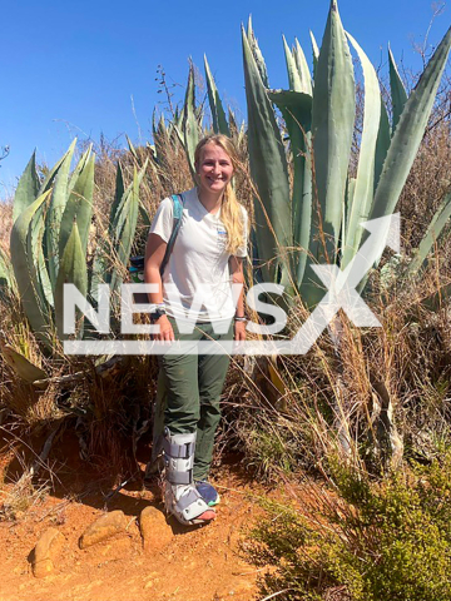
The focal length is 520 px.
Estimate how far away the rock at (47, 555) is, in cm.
190.6
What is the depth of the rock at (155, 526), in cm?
195.8
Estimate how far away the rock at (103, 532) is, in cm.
196.5
